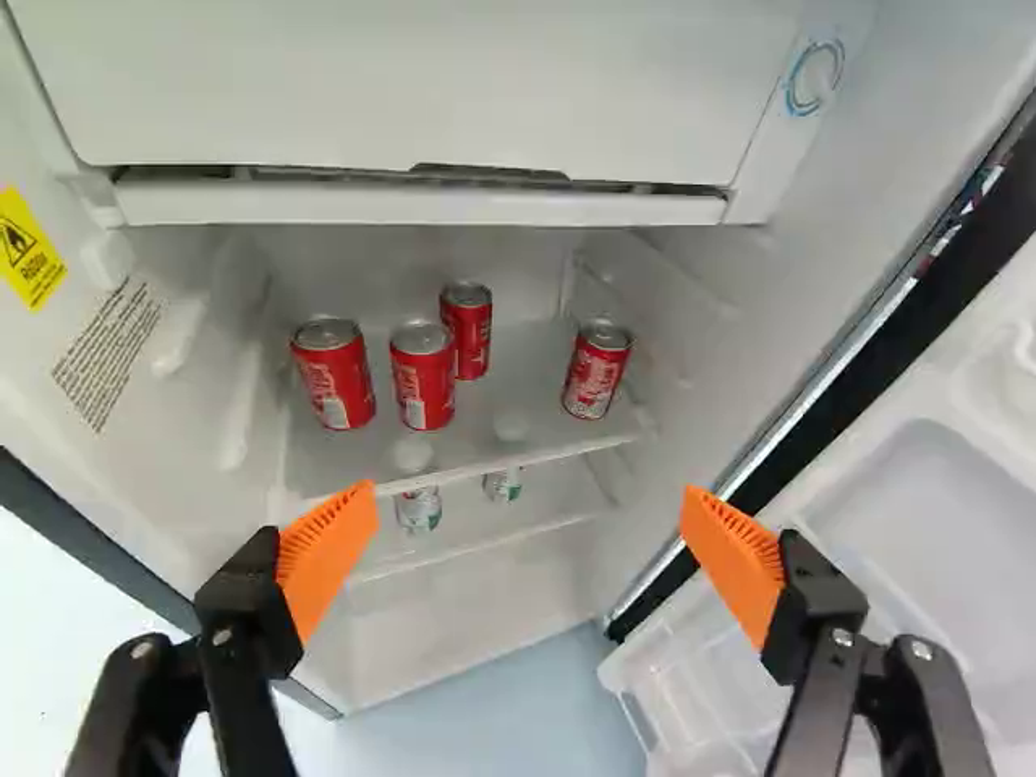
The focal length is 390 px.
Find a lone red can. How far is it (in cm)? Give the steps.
Pixel: (598, 369)
Endpoints: (578, 419), (611, 322)
Size in the image = √((611 − 578)² + (419 − 322)²) = 102 px
Physical size ≈ 11.1 cm
Distance from the camera = focal length × physical size / size in the image = 390 × 11.1 / 102 = 42.4 cm
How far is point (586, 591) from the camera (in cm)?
67.4
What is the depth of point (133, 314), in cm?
18.0
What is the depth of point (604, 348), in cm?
37.6
